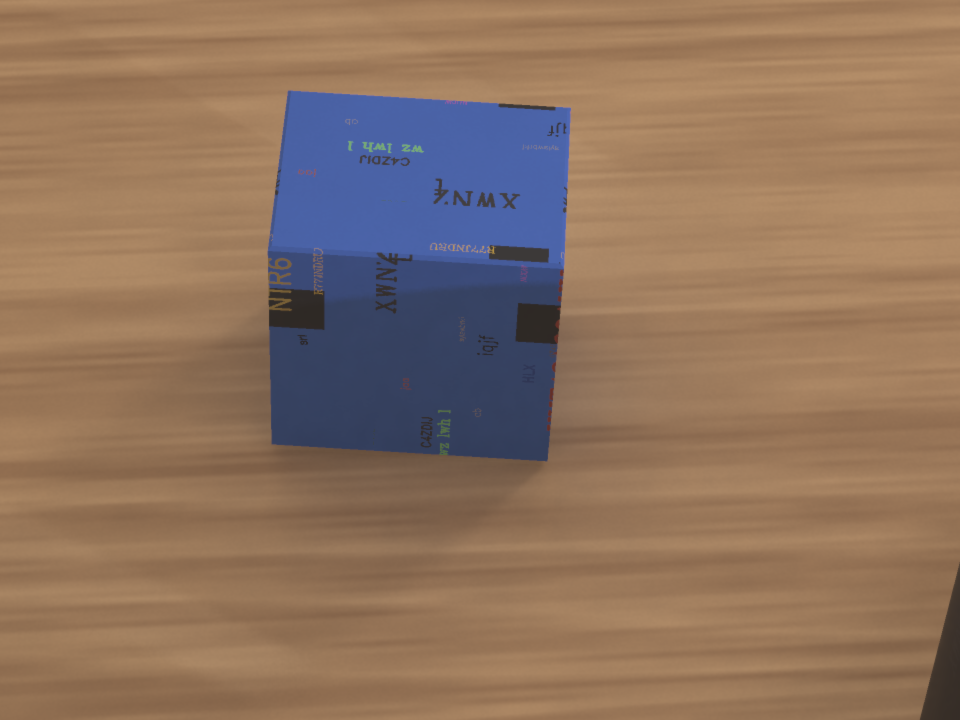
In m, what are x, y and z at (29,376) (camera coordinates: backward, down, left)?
(-0.730, 0.004, 0.104)

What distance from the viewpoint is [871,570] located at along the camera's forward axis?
0.70 meters

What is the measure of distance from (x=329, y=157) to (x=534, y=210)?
47mm

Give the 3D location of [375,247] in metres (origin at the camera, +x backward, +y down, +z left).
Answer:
(-0.669, -0.024, 0.022)

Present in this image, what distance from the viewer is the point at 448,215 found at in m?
0.68

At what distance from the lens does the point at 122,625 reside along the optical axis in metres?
0.69

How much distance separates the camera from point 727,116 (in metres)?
0.79

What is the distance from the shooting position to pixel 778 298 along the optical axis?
754 millimetres

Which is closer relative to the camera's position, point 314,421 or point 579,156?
point 314,421

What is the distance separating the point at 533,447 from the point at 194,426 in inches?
3.07

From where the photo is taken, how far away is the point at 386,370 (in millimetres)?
696

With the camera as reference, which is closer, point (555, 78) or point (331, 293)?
point (331, 293)

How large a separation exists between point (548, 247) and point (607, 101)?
0.13 metres

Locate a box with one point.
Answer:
(417, 275)

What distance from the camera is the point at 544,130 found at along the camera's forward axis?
694 millimetres

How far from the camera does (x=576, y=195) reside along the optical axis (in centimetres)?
77.4

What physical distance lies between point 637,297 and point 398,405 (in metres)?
0.08

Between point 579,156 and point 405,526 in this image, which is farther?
point 579,156
